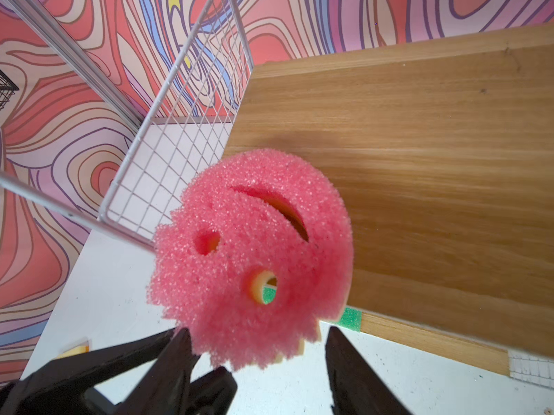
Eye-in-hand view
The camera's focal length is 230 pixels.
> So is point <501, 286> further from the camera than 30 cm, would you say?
no
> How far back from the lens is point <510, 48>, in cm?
16.4 cm
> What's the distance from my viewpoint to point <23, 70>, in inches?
16.7 in
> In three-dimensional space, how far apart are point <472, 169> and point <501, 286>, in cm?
5.9 cm
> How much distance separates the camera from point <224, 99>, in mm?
563 mm
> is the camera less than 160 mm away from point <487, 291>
yes
